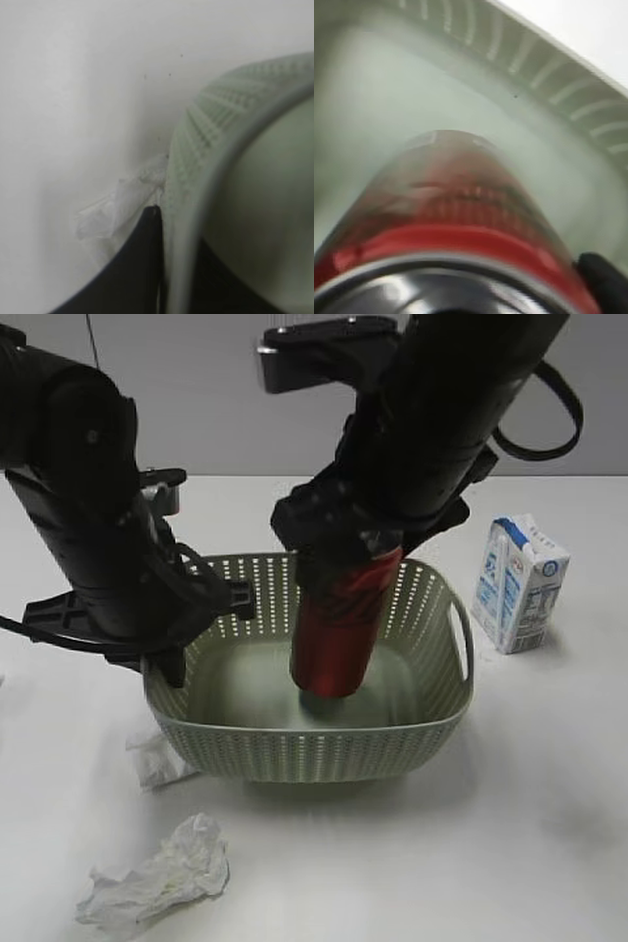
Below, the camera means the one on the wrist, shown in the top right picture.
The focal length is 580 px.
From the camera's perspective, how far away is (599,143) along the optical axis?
26.0cm

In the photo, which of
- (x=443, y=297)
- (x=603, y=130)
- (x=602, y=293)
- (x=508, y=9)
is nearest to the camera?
(x=443, y=297)

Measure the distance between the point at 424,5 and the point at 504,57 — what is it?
0.135ft

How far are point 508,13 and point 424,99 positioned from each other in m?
0.065

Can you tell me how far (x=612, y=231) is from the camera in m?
0.261

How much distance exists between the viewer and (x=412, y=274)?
0.079m

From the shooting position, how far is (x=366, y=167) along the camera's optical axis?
0.875 ft

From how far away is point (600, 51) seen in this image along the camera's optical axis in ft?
0.861

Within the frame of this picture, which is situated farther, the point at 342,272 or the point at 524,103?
the point at 524,103

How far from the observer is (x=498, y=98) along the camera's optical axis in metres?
0.263

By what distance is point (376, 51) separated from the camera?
26.7 cm

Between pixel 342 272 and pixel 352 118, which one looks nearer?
pixel 342 272

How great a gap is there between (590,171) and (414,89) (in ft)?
0.288

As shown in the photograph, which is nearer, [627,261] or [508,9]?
[508,9]

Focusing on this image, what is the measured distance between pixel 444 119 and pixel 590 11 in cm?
8.0

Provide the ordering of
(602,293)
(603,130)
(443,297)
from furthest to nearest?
1. (603,130)
2. (602,293)
3. (443,297)

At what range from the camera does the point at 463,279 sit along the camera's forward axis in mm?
79

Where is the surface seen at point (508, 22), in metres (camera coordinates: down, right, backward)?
(-0.051, 0.014, -0.225)

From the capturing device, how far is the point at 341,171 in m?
0.268

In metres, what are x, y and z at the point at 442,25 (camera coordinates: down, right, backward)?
(-0.058, -0.013, -0.260)

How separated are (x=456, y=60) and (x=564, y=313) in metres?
0.196

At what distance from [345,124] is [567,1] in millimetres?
114

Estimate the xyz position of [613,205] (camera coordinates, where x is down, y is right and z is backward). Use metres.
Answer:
(0.022, 0.063, -0.262)
